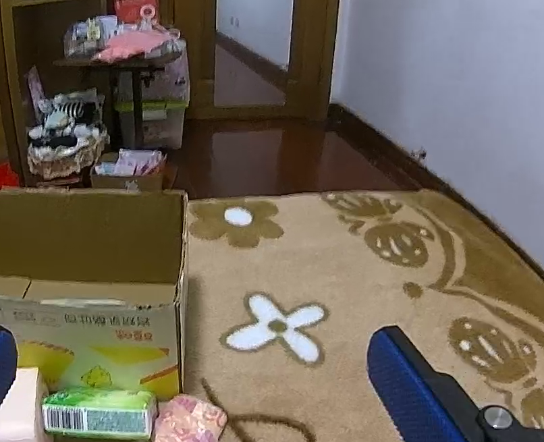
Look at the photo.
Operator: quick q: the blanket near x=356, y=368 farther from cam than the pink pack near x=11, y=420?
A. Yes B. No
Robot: A. Yes
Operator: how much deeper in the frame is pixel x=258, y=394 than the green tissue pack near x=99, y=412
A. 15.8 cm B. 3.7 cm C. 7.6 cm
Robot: C. 7.6 cm
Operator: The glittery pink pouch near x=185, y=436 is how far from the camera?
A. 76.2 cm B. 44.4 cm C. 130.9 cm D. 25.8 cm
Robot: D. 25.8 cm
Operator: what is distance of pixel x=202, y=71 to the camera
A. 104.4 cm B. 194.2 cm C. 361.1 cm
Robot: B. 194.2 cm
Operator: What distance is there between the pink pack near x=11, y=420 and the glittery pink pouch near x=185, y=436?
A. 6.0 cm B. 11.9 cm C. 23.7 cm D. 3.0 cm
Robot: B. 11.9 cm
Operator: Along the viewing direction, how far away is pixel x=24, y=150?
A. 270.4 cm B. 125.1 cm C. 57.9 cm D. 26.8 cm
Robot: B. 125.1 cm
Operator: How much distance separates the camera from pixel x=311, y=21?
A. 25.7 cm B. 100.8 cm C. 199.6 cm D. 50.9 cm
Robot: C. 199.6 cm
